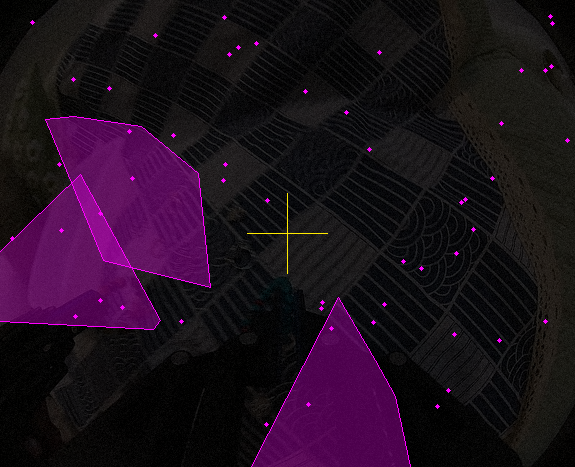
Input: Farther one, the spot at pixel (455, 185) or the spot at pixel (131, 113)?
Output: The spot at pixel (131, 113).
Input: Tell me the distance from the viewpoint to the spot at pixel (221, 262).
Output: 195 millimetres.
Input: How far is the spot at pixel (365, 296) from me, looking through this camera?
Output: 157 millimetres.
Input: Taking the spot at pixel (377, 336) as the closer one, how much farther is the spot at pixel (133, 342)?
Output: 32 millimetres.
